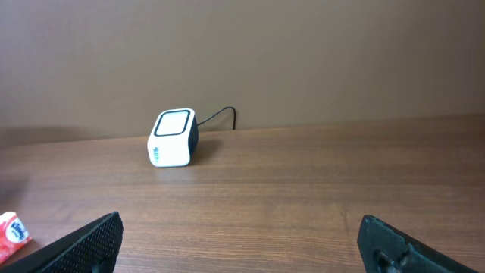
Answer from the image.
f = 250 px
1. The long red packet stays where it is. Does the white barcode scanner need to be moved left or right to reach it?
Left
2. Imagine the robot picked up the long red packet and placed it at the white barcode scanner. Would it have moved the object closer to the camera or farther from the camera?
Farther
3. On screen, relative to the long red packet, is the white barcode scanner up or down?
Up
